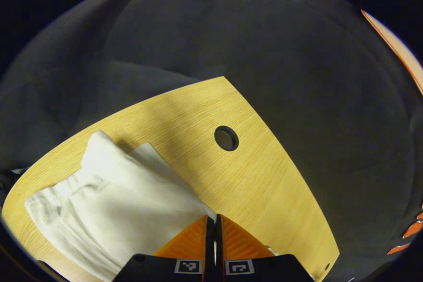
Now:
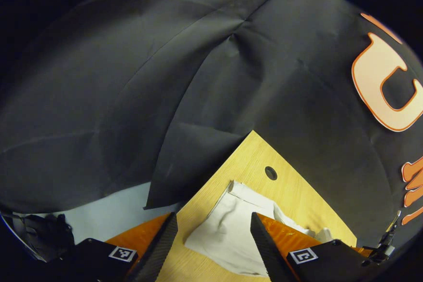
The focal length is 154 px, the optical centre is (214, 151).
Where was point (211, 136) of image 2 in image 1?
[156, 78]
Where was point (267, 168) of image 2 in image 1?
[222, 129]
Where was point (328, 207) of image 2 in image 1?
[319, 211]
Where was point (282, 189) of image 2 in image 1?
[241, 168]
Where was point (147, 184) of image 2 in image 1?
hidden
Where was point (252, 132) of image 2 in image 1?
[221, 78]
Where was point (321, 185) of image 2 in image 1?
[317, 178]
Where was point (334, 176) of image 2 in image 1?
[339, 168]
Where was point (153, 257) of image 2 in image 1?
on the gripper
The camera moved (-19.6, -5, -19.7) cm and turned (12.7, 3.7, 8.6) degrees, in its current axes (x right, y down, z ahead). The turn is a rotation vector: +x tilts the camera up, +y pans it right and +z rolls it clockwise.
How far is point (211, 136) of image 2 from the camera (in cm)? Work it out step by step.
In image 1: (156, 78)
Lens distortion: too large to triangulate
Estimated depth ≈ 58.1 cm
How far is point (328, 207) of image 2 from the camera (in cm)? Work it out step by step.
In image 1: (319, 211)
Lens distortion: too large to triangulate
Estimated depth ≈ 57.9 cm
